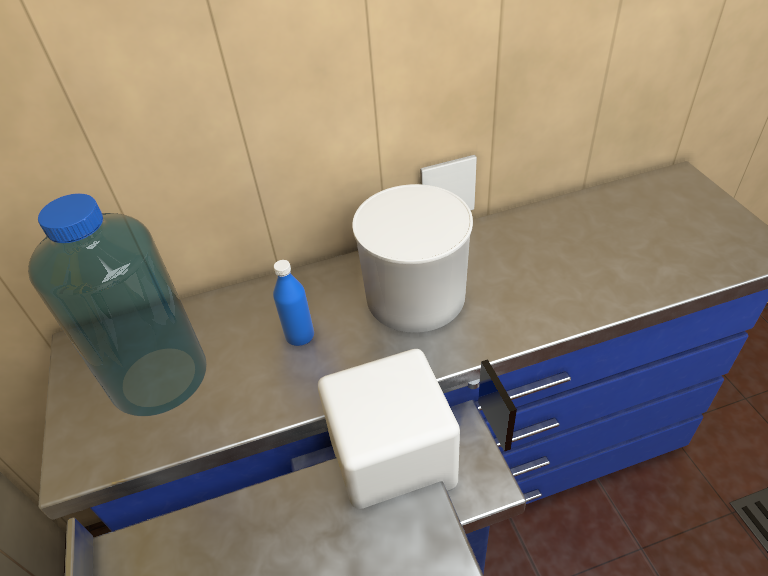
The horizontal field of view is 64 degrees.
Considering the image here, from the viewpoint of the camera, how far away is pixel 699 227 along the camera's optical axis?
161.8 centimetres

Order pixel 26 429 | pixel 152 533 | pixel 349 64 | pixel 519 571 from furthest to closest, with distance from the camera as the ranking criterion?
pixel 519 571
pixel 26 429
pixel 349 64
pixel 152 533

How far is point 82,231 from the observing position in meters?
1.04

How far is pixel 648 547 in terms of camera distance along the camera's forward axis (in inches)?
76.11

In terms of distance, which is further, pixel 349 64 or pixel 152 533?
pixel 349 64

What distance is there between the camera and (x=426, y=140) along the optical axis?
1.48m

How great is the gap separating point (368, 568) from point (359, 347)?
1.563 ft

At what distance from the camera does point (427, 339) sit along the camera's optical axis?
1.41 metres

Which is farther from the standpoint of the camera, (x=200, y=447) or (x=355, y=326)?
(x=355, y=326)

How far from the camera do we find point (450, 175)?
1562 millimetres

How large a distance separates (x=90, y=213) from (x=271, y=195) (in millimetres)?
479

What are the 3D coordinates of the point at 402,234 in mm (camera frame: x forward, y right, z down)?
(1315, 40, -115)

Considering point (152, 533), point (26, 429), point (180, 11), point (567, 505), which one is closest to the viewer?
point (180, 11)

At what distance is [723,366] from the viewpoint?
5.787 ft

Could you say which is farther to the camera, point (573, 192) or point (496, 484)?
point (573, 192)

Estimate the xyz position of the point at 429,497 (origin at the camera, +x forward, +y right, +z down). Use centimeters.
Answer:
(121.0, 9.0, 41.4)

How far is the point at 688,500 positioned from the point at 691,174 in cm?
107.2

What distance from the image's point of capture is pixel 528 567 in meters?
1.92

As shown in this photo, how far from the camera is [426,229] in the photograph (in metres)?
1.32

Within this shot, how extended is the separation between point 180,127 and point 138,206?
0.21 metres

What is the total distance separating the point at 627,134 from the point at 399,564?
49.66 inches

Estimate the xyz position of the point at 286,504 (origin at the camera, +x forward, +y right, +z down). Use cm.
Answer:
(122.0, -19.5, 43.2)

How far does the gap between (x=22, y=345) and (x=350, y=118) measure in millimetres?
980
